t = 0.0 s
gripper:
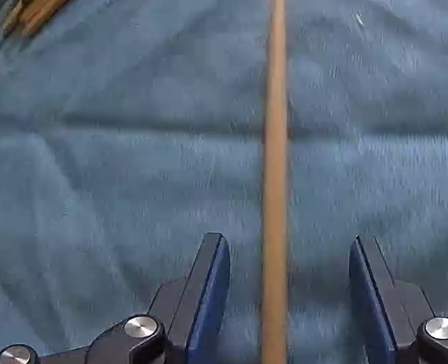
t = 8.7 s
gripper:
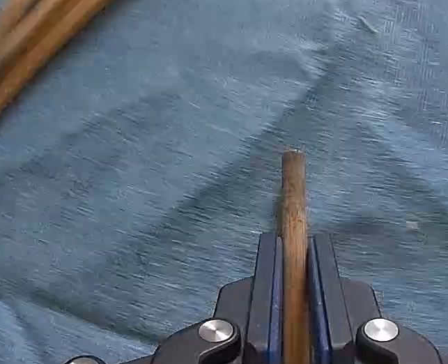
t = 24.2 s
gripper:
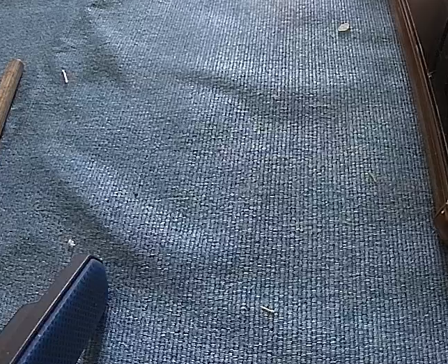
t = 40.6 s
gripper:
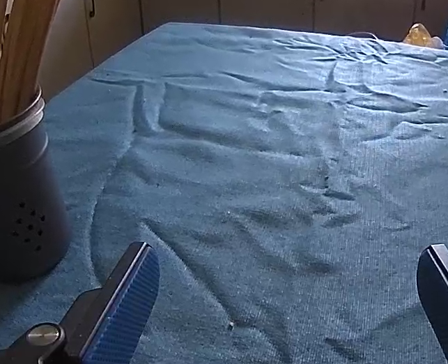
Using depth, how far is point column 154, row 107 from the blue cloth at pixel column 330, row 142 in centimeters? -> 17.6 cm.
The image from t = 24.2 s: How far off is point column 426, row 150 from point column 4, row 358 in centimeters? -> 13.1 cm.
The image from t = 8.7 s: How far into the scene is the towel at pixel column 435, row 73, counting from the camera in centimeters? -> 13.9 cm.
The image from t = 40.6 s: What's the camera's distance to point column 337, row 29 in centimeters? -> 144.8 cm.
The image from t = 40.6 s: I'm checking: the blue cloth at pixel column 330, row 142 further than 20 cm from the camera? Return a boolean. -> True
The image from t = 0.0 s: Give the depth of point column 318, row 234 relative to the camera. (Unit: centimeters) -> 13.6 cm.
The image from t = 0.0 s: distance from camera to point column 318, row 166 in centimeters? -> 14.3 cm.
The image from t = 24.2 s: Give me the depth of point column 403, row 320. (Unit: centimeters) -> 10.5 cm.
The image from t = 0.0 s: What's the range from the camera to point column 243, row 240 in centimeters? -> 14.1 cm.
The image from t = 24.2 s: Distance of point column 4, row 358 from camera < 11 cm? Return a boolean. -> True
